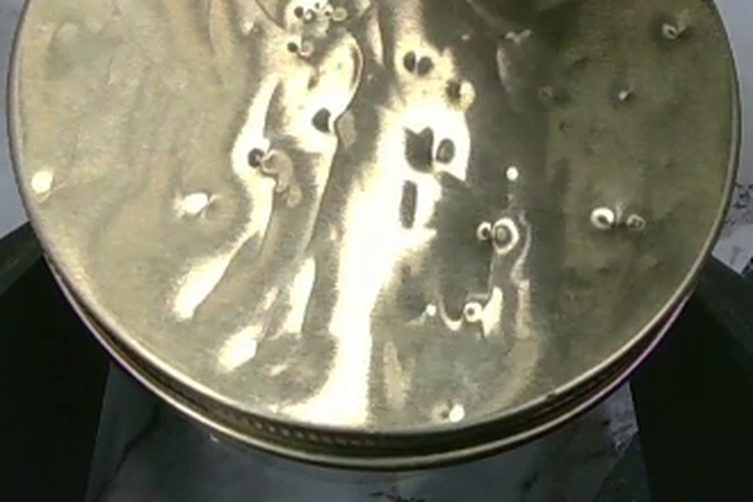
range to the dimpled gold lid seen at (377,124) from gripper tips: 55 mm
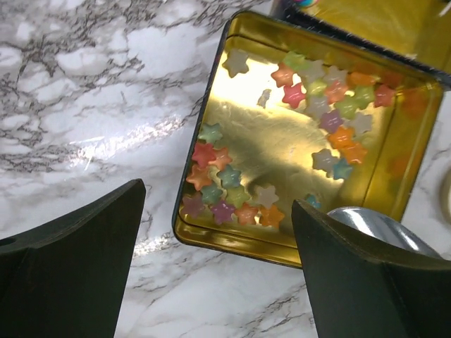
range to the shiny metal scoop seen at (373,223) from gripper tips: 104 mm
